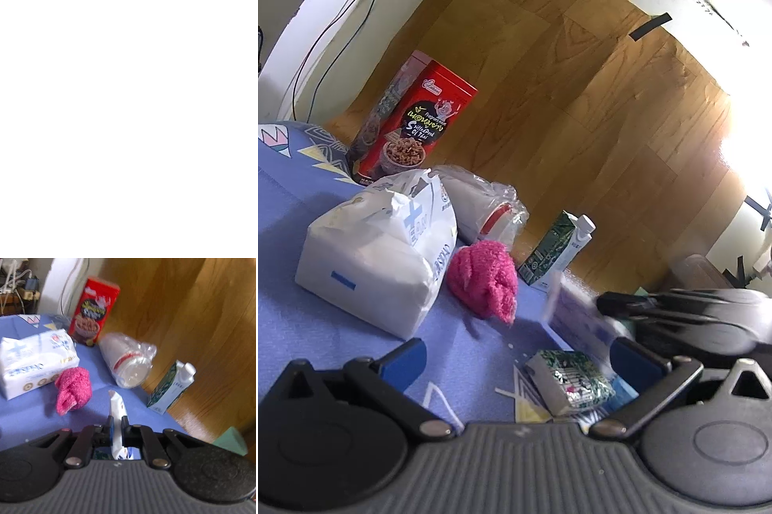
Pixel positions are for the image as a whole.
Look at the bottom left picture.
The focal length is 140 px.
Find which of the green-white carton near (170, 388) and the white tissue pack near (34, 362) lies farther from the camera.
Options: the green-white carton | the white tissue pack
the green-white carton
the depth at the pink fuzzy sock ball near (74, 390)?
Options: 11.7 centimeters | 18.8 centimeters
18.8 centimeters
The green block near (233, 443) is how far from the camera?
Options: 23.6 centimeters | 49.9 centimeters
23.6 centimeters
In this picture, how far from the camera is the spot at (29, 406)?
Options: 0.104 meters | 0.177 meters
0.177 meters
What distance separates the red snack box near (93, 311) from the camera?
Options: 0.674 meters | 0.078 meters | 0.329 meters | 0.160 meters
0.329 meters
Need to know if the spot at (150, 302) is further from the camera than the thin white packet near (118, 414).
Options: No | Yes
Yes
